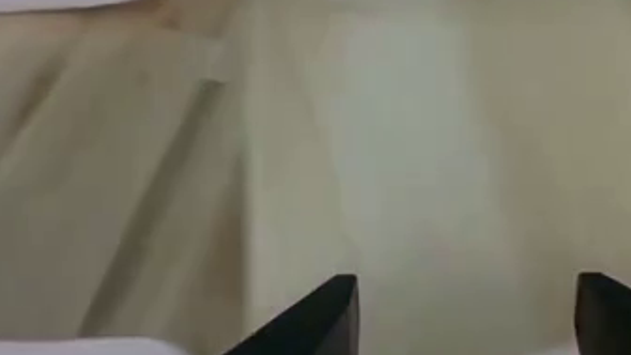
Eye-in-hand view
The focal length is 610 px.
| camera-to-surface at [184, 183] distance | 397 millimetres |
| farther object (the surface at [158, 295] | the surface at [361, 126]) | the surface at [158, 295] |
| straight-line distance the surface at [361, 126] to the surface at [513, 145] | 60 millimetres |
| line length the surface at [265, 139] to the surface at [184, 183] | 178 millimetres |
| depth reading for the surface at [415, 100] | 243 millimetres |
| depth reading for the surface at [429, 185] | 219 millimetres |
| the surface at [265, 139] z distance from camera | 231 millimetres |
